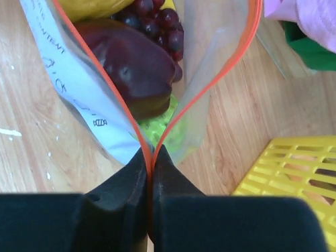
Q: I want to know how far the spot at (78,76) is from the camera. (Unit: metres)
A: approximately 0.136 metres
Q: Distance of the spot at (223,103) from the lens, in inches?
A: approximately 15.0 inches
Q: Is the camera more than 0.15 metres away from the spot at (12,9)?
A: yep
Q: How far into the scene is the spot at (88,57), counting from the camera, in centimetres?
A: approximately 13.4 centimetres
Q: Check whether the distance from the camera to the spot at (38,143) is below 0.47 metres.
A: yep
